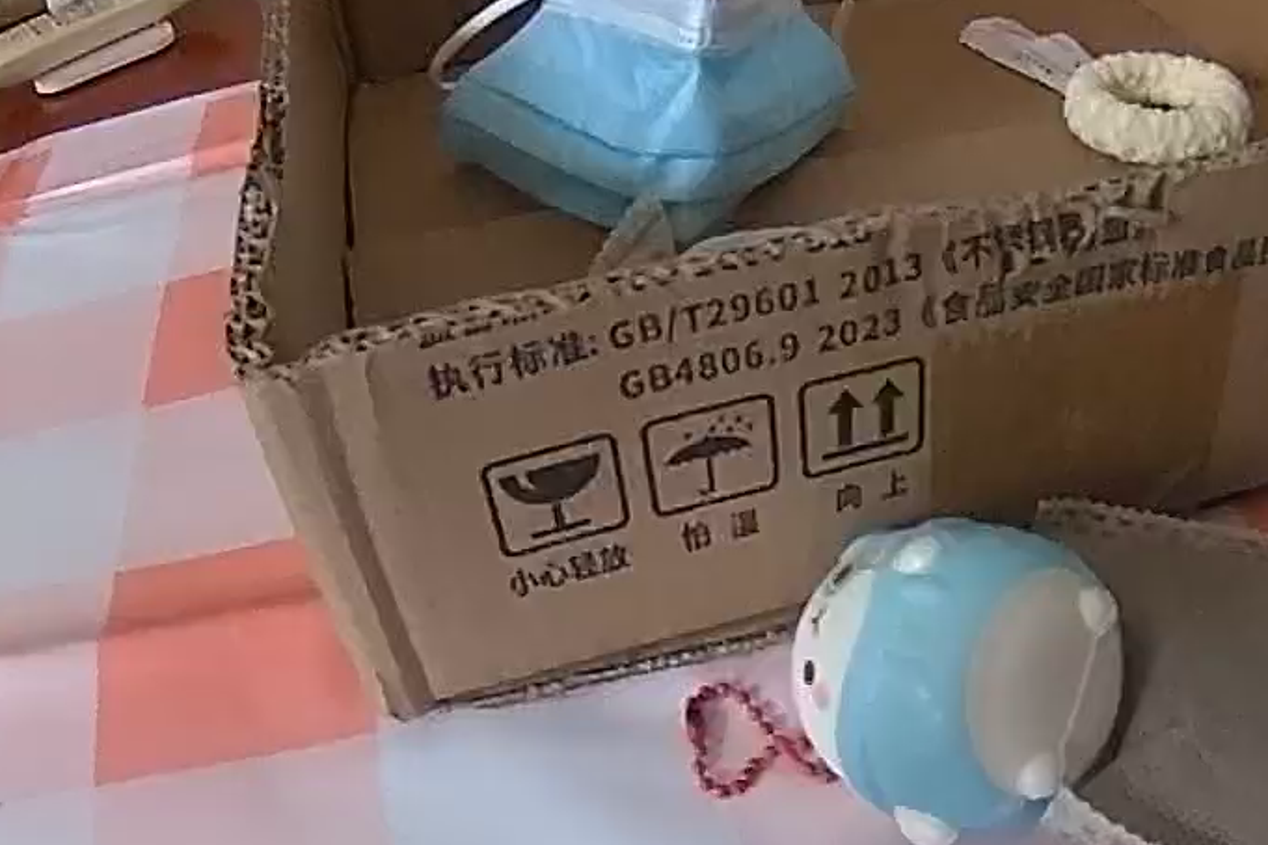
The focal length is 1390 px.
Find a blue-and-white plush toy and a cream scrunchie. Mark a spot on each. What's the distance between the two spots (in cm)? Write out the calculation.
Blue-and-white plush toy: at (959, 652), depth ~ 18.5 cm
Cream scrunchie: at (1136, 105), depth ~ 32.2 cm
Gap in the image plane ~ 14.6 cm
Depth gap = 32.2 - 18.5 = 13.7 cm
Total distance = sqrt(gap in the image plane**2 + depth gap**2) = sqrt(14.6**2 + 13.7**2) = 20.0 cm
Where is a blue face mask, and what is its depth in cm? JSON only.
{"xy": [660, 88], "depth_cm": 26.5}
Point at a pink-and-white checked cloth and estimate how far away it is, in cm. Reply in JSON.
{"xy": [51, 752], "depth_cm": 22.2}
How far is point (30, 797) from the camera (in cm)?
21.6
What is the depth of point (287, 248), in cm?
21.1
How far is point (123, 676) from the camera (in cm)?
23.4
